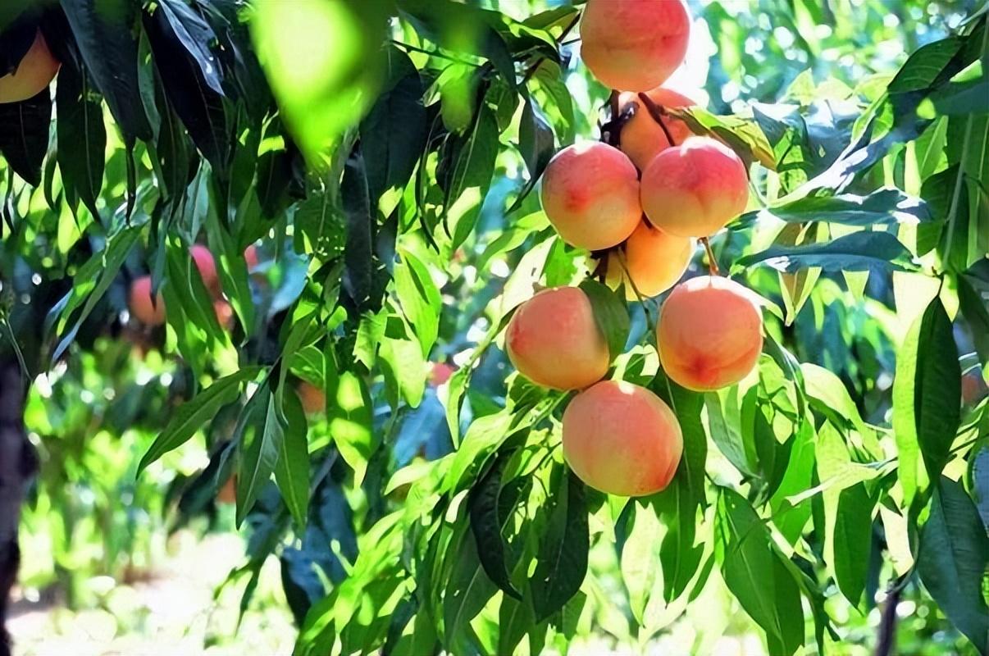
The narrow green leaf at pixel (x=562, y=548) appears at a camera distance of 119.5 cm.
The dark green leaf at pixel (x=839, y=254) appears at a camera distance of 103.7 cm.
The green leaf at pixel (x=927, y=398) appears at a camera distance of 101.8 cm.
The spot at (x=771, y=464) appears at a camera distance of 124.5 cm.
The peach at pixel (x=621, y=439) appears at a camera distance of 114.5 cm.
The spot at (x=617, y=393) appears at a camera distance of 119.2 cm.
A string stretched from the narrow green leaf at pixel (x=562, y=548) to the dark green leaf at pixel (x=839, y=254) would measure 29.4 cm.
